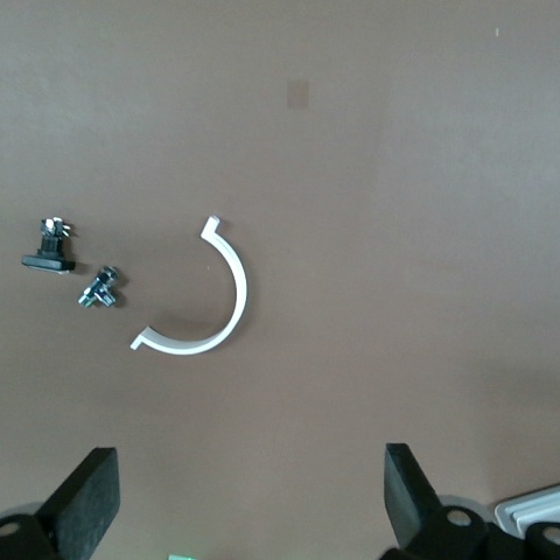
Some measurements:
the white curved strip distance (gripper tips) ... 42.6 cm
